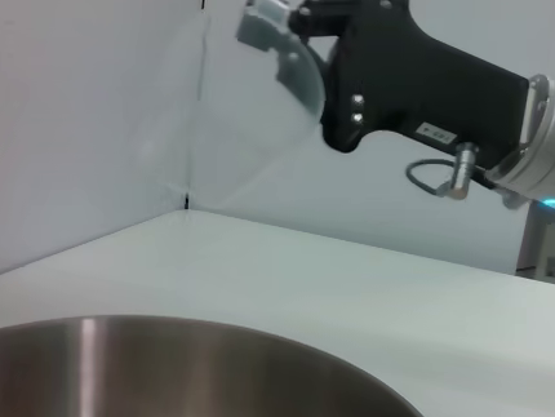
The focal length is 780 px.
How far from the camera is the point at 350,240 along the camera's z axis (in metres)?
0.937

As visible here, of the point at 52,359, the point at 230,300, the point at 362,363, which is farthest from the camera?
the point at 230,300

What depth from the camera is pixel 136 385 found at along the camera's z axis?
1.253 feet

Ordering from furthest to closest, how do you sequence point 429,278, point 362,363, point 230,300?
point 429,278
point 230,300
point 362,363

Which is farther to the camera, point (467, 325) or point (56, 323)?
point (467, 325)

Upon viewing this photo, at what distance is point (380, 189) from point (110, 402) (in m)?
0.585

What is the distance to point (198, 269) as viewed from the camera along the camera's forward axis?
750 mm

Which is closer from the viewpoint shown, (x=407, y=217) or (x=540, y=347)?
(x=540, y=347)

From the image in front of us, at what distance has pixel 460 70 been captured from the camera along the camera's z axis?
400 millimetres

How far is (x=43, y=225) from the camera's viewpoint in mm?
713

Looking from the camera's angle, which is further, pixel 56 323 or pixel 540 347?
pixel 540 347

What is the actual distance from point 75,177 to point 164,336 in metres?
0.390

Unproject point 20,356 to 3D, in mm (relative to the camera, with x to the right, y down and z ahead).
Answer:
(-119, 69, 360)

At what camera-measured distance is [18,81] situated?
0.642 m

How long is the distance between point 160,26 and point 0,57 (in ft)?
0.821

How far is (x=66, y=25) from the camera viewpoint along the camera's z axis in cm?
68.7

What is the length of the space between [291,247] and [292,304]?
0.187 m

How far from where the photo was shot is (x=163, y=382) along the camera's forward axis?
38.4 centimetres

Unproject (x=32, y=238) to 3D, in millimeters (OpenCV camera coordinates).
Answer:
(-218, 27, 702)

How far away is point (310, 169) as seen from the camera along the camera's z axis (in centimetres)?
93.3

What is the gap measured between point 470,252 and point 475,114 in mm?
522

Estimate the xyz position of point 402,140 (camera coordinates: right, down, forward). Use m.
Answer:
(0.141, -0.077, 0.896)

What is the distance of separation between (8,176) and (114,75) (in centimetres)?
16.9
